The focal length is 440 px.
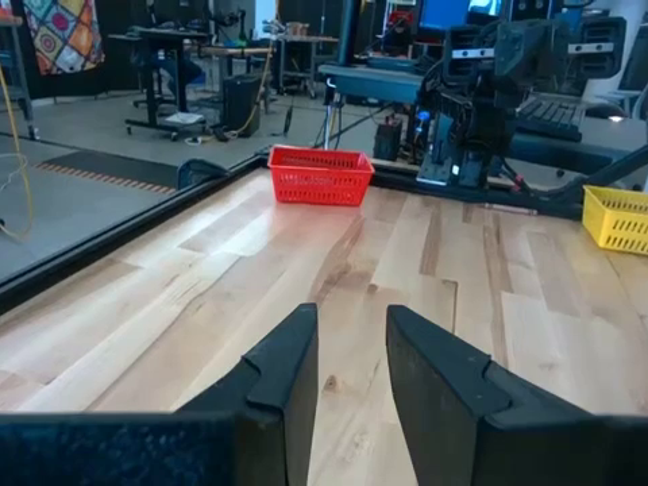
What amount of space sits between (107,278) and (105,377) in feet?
0.464

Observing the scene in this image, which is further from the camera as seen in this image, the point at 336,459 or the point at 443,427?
the point at 336,459

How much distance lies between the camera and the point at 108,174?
314.5cm

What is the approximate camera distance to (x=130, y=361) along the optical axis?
1.055ft

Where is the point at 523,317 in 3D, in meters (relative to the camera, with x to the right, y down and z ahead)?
(0.189, 0.071, 0.417)

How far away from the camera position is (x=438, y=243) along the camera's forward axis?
55.8 cm

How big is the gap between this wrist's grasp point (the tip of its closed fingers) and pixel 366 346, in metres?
0.260

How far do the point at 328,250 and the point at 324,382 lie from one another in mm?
217

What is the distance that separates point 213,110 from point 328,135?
12.312 ft

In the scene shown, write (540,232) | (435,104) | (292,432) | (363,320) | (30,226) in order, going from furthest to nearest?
(30,226), (435,104), (540,232), (363,320), (292,432)

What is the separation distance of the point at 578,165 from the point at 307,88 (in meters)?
5.336

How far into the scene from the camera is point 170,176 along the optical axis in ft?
10.558

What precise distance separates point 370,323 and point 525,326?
0.146m

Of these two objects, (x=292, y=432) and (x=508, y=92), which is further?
(x=508, y=92)

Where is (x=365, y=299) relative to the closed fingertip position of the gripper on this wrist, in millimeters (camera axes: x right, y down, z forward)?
(32, 34, 317)

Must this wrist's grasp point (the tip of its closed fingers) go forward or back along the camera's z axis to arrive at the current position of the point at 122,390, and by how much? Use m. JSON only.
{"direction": "forward", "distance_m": 0.184}

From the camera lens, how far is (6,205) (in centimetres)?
254.6

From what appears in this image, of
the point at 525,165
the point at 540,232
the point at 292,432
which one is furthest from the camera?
the point at 525,165

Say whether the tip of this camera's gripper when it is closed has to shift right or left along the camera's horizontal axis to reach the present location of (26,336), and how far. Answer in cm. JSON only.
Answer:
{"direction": "left", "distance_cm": 24.1}

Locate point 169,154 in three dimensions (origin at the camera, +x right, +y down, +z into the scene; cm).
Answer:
(-128.8, -73.6, 361.2)

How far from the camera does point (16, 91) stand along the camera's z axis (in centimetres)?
385.4

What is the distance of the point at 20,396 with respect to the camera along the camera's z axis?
0.923 ft

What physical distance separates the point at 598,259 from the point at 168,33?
13.096 feet

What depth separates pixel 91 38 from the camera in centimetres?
495.7

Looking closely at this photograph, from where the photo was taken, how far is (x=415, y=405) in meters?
0.085

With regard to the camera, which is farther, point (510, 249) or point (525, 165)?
point (525, 165)

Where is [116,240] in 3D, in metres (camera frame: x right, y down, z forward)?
(-0.228, -0.002, 0.475)
